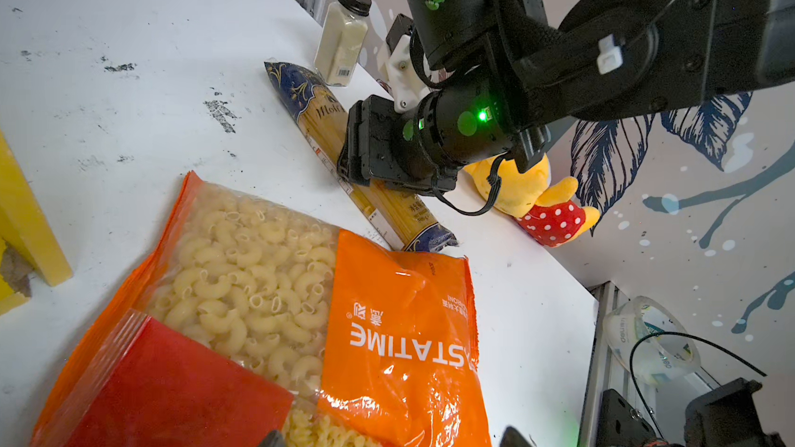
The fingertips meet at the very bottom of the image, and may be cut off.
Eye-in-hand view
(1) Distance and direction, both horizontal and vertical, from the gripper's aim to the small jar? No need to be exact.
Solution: 6 cm left / 15 cm up
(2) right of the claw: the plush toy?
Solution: Yep
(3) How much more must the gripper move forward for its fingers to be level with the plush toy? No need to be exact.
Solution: 37 cm
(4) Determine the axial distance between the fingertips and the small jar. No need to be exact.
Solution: 42 cm
